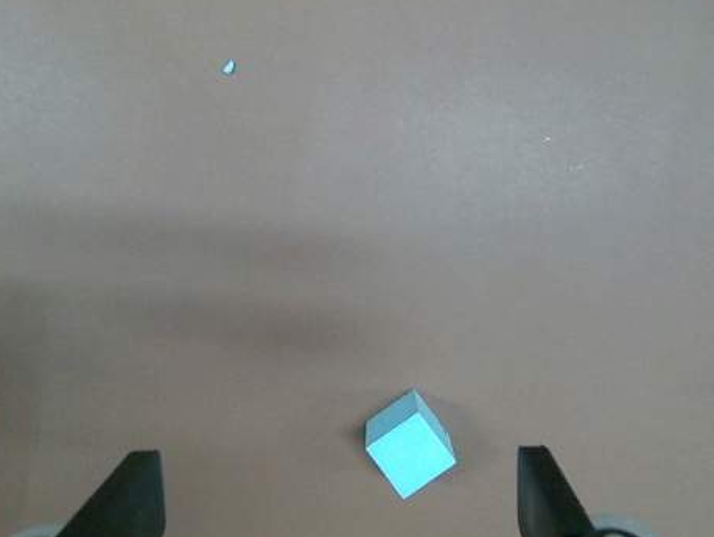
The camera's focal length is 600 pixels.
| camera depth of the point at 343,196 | 22.4 inches |
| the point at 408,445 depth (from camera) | 21.1 inches |
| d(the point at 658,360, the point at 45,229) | 23.8 inches |
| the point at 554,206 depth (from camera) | 22.0 inches |
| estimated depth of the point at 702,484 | 23.1 inches |
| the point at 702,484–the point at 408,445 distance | 12.0 inches |
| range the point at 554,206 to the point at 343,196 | 7.9 inches |
